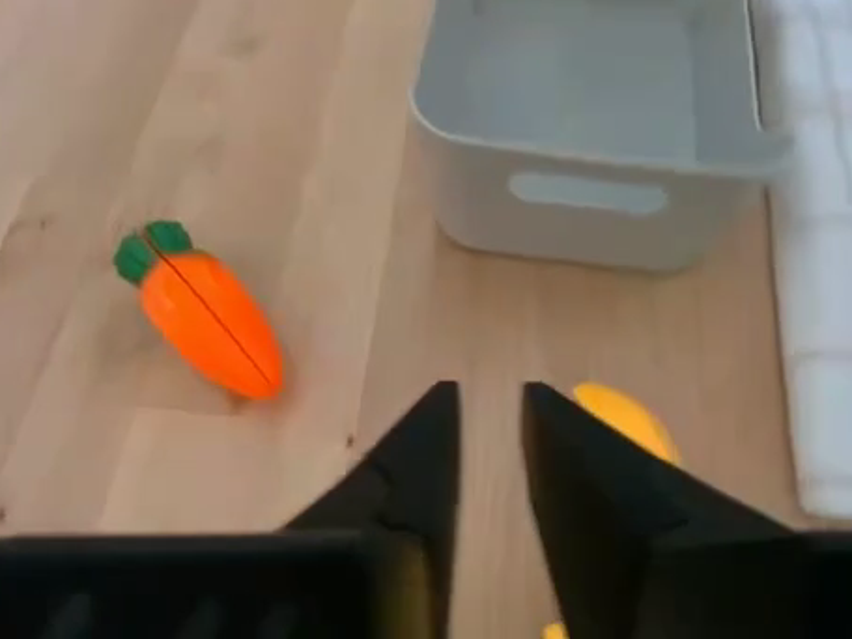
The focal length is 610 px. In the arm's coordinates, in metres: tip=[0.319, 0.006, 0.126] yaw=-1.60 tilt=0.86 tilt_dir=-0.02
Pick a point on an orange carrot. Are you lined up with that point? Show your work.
Orange carrot: at (202, 316)
Spot straight below the gripper: (471, 537)
Offset right in the picture ≈ -0.105 m
Offset up in the picture ≈ 0.075 m
Picture right, in the arm's axes = (cos(yaw), sin(yaw)) = (cos(-1.60), sin(-1.60)) = (-0.029, -1.000)
Picture up, in the arm's axes = (-sin(yaw), cos(yaw)) = (1.000, -0.029)
Move = offset right × picture right + offset up × picture up = -0.105 × (-0.029, -1.000) + 0.075 × (1.000, -0.029) = (0.078, 0.103) m
Target = tip + move = (0.319, 0.006) + (0.078, 0.103) = (0.397, 0.109) m
Length of the move = √(0.078² + 0.103²) = 0.129 m
Lined up (within 0.02 m)? 0.129 ≥ 0.02, so no
